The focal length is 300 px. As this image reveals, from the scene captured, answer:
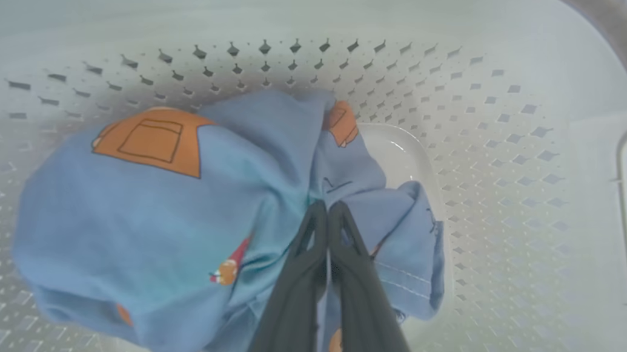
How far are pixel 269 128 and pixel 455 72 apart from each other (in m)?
0.097

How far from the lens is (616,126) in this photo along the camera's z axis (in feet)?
0.350

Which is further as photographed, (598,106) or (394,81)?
(394,81)

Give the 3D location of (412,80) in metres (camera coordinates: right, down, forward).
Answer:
(0.054, -0.052, 0.156)

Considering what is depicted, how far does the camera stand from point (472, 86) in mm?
145

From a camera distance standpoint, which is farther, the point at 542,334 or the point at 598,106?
the point at 542,334

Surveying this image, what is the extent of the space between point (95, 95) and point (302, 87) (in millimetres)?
91

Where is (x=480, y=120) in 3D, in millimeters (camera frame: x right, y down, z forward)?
(93, -31, 158)

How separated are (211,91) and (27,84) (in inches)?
2.65

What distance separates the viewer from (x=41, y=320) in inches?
6.30

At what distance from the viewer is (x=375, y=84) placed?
160 millimetres

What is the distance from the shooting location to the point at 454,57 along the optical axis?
134 mm

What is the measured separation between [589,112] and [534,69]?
0.096 feet

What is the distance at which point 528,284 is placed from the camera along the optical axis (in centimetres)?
15.7

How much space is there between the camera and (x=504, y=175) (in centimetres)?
16.0

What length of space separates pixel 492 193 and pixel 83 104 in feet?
0.702

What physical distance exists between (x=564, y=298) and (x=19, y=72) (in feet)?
0.827

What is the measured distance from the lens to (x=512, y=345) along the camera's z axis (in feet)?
0.545

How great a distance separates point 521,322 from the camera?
0.162m

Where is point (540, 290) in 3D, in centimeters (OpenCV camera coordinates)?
(12.0, 6.1, 15.1)
